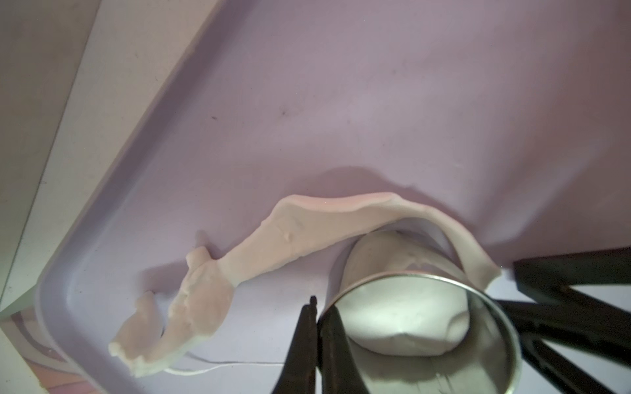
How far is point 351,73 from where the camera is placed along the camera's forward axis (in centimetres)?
9.7

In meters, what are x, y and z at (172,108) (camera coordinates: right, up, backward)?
(-0.073, 0.041, -0.112)

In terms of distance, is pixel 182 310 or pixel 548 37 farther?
pixel 182 310

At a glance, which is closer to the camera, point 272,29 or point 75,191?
point 272,29

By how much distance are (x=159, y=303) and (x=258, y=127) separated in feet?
0.387

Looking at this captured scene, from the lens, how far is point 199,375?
14.0cm

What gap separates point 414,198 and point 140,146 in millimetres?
144

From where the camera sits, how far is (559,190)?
0.320ft

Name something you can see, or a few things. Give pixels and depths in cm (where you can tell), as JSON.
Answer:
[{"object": "lavender rectangular mat", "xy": [341, 102], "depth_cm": 10.0}, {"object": "round metal ring cutter", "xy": [499, 341]}, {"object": "ragged pale dough scrap", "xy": [290, 238], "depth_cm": 11.6}, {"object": "small round white dough wrapper", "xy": [409, 324], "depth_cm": 10.7}]

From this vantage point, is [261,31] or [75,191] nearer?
[261,31]

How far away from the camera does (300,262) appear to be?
119mm

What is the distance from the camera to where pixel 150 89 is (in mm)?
112

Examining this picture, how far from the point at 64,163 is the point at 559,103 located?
0.247 m

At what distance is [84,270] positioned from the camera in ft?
0.449

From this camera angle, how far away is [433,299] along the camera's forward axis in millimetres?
103

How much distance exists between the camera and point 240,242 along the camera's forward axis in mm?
121

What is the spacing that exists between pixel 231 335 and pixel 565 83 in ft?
0.655

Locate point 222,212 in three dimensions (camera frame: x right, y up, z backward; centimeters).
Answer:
(-5.0, -0.9, -11.9)
